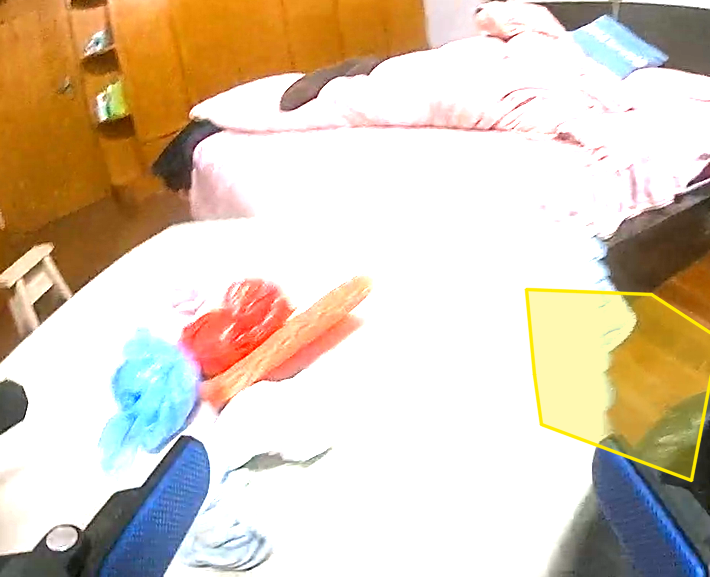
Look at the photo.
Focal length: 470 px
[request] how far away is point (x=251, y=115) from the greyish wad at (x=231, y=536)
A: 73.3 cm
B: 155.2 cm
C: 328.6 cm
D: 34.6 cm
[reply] B: 155.2 cm
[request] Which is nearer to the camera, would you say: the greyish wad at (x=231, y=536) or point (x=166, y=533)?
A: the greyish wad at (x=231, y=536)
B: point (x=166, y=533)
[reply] B: point (x=166, y=533)
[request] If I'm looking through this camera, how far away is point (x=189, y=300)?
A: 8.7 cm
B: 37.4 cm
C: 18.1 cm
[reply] B: 37.4 cm
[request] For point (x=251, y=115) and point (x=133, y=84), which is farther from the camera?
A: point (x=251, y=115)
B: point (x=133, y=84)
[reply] B: point (x=133, y=84)
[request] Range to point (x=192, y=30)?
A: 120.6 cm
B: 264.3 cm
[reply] B: 264.3 cm
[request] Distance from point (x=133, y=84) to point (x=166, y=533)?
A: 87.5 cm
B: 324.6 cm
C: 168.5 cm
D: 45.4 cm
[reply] B: 324.6 cm
